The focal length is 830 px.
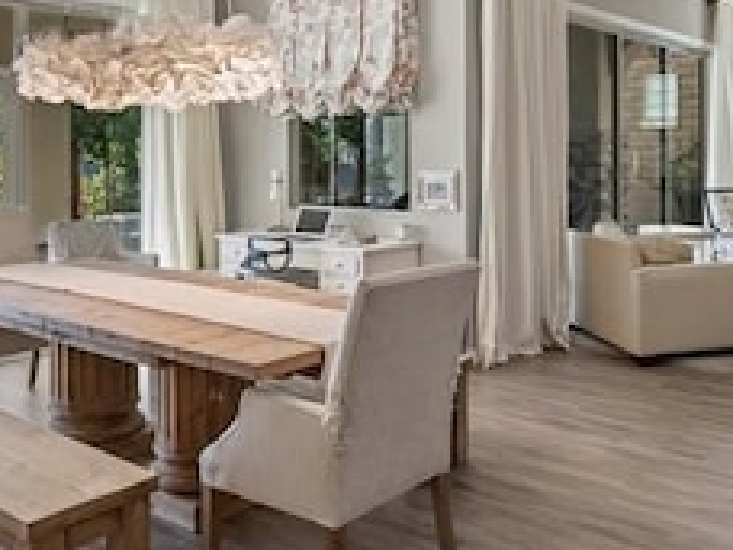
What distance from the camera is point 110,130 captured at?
228 inches

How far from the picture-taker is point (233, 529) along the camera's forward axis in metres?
3.15

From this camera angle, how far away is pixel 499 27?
4.82 m

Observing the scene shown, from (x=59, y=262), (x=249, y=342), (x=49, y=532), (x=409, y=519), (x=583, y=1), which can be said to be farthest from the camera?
(x=583, y=1)

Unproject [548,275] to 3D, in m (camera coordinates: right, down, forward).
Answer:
(1.19, -0.04, 5.38)

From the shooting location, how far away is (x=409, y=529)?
3.12 m

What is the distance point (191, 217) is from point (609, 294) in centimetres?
292

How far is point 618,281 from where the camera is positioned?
513 cm

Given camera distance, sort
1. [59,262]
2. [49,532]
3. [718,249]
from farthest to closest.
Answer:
[718,249]
[59,262]
[49,532]

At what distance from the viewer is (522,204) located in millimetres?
5132

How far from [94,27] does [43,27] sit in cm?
37

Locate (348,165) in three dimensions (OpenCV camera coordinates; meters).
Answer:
(-0.10, -0.79, 5.69)

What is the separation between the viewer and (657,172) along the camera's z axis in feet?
25.6

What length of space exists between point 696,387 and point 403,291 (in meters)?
2.90

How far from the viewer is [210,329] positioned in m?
2.86

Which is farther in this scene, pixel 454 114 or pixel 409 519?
pixel 454 114

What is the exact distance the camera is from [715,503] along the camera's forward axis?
10.4ft

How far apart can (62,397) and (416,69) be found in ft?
8.81

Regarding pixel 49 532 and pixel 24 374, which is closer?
pixel 49 532

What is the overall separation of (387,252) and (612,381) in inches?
58.6

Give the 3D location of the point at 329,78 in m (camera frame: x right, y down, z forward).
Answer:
(-0.23, -1.31, 5.31)

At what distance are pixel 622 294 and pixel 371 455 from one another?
312 cm

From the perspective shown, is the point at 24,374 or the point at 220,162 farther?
the point at 220,162
